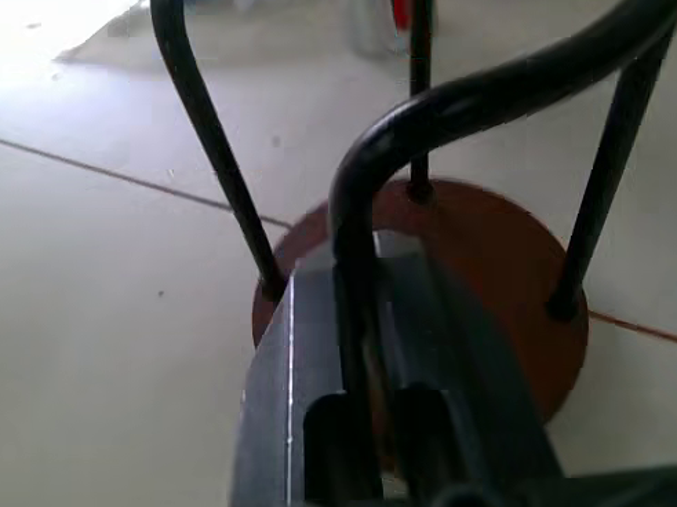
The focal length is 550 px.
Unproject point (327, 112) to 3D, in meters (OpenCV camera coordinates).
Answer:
(-0.005, -0.064, 0.246)

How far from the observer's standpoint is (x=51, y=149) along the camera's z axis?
0.885ft

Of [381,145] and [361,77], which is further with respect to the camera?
[361,77]

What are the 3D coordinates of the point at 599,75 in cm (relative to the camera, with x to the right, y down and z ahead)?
(3.0, -2.1, 6.4)

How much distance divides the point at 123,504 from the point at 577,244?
135 millimetres

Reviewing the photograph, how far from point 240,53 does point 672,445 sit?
25.8cm

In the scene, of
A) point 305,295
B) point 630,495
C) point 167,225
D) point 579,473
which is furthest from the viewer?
point 167,225

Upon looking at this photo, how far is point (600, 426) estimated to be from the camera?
0.487ft

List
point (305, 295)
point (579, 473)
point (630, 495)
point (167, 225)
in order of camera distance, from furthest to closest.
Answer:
point (167, 225) > point (579, 473) > point (305, 295) > point (630, 495)

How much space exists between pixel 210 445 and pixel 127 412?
0.030 metres

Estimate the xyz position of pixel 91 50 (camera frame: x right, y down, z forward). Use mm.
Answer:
(-158, -131, 333)

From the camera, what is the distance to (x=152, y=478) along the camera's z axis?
0.496ft

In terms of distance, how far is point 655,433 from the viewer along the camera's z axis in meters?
0.147

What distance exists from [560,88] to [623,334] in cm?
12.3

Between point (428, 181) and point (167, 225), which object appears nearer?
point (428, 181)

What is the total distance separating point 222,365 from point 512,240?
9.5 cm

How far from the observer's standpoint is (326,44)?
283mm

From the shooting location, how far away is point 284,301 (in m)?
0.079

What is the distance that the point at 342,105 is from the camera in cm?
24.8

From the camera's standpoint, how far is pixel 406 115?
6.6 centimetres

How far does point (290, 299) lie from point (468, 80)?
3.7 centimetres

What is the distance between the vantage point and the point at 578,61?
63mm

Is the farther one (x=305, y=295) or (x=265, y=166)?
(x=265, y=166)
